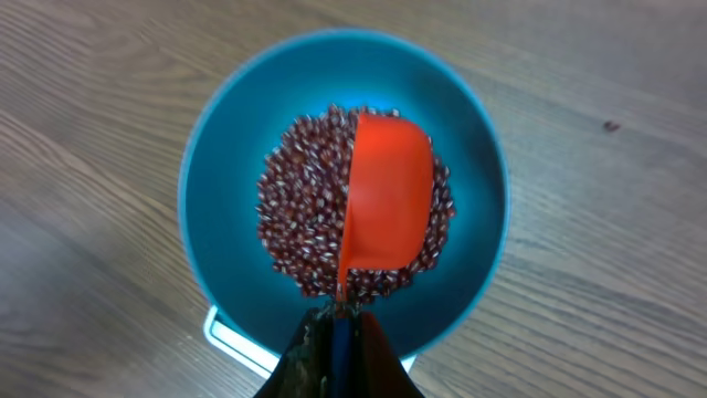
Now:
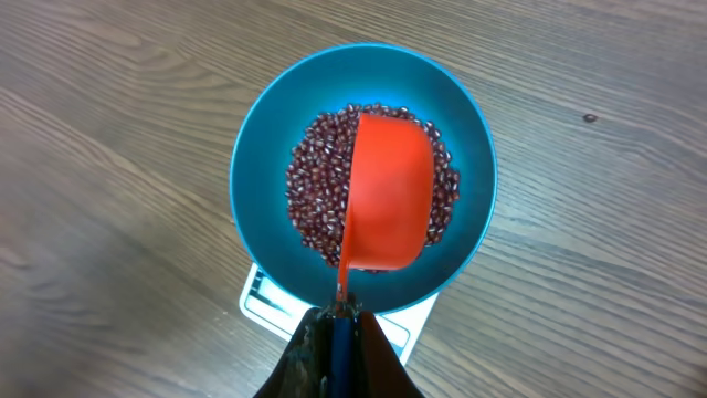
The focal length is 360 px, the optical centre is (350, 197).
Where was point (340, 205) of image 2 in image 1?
[321, 223]
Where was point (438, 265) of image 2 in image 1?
[432, 305]
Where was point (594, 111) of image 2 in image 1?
[616, 118]
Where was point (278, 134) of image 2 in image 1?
[246, 139]
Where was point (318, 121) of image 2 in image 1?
[296, 126]
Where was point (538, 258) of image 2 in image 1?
[546, 287]
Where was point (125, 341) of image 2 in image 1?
[76, 365]
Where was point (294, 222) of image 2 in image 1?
[264, 242]
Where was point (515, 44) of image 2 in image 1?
[527, 38]
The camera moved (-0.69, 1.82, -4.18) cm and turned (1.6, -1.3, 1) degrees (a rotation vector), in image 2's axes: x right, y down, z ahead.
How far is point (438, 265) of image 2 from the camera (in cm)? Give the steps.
In image 1: (432, 305)
Lens distortion: small
Without the rotation = (432, 305) rotated by (-1.6, 1.3, -1) degrees = (443, 315)
Parallax in y = 315 - 265 = 50 px
Pixels from centre = 315 - 197 = 118 px
Depth = (focal length * move down - pixels from centre * move ahead) / parallax = (360 * 1.82 - 118 * (-4.18)) / 50 = (655.2 - (-493.24)) / 50 = 1148.44 / 50 = 23.0 cm
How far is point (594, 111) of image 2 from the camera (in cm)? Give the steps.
In image 1: (616, 118)
Lens distortion: small
Without the rotation = (616, 118) rotated by (-1.6, 1.3, -1) degrees = (626, 122)
Parallax in x = 626 - 594 = 32 px
Pixels from centre = 626 - 350 = 276 px
Depth = (focal length * move right - pixels from centre * move ahead) / parallax = (360 * (-0.69) - 276 * (-4.18)) / 32 = (-248.4 - (-1153.68)) / 32 = 905.28 / 32 = 28.3 cm
